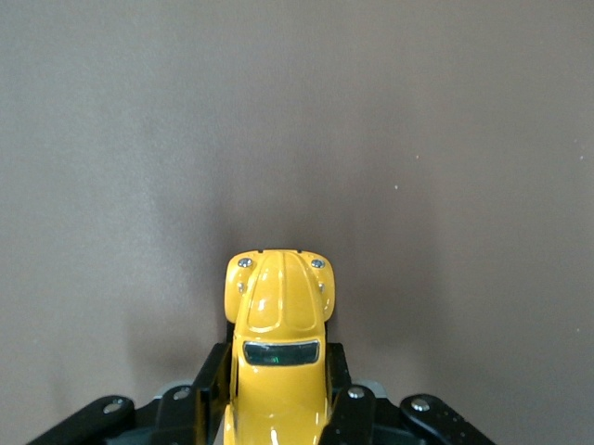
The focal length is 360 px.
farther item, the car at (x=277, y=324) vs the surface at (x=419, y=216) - the surface at (x=419, y=216)
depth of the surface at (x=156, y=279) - 16.1 centimeters
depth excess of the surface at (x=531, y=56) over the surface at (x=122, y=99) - 2.9 centimeters
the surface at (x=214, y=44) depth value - 16.2 centimeters
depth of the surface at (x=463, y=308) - 18.4 centimeters
